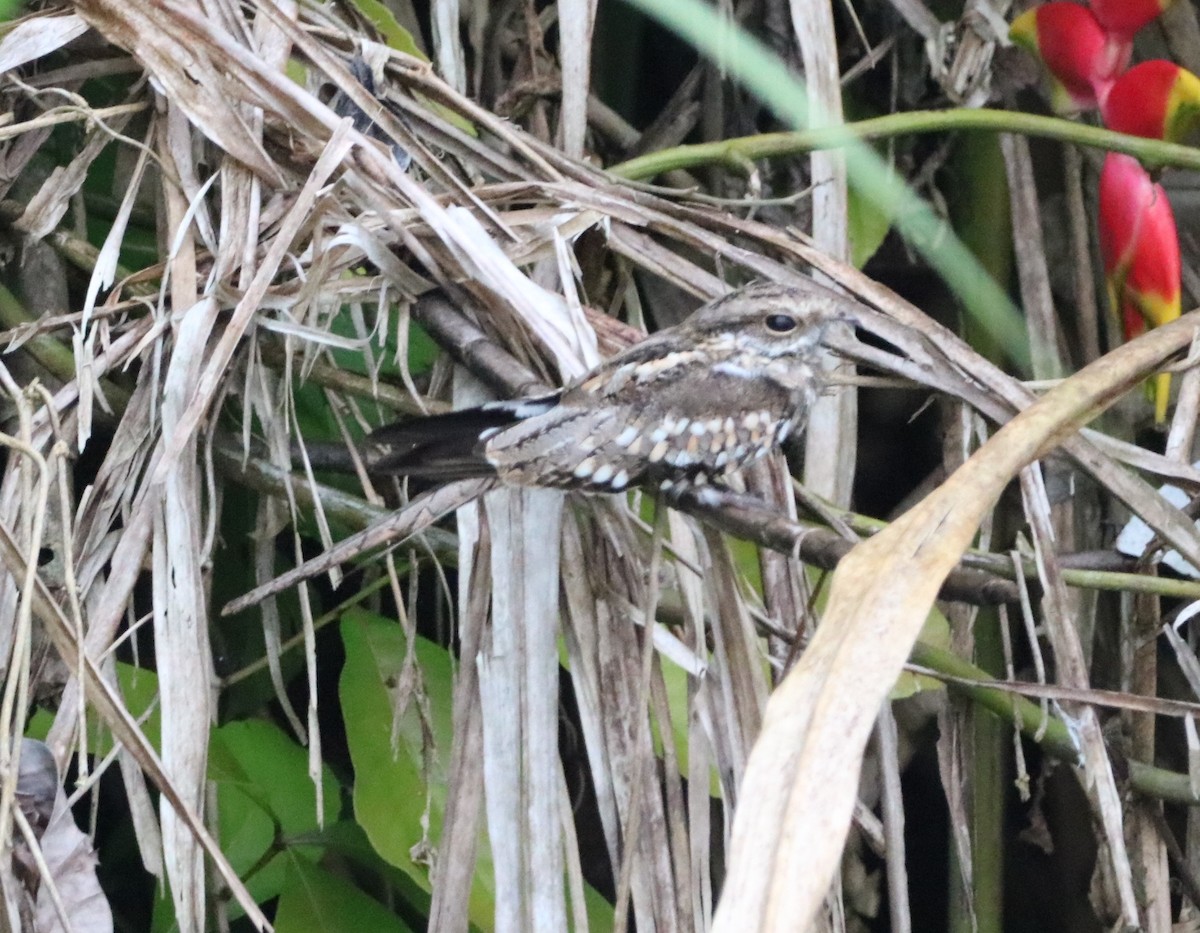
* **real length of the red heliconia flower at 1140,253:** 5 in
* **the red heliconia flower at 1140,253 to the green leaf at 406,757 dist:** 16 in
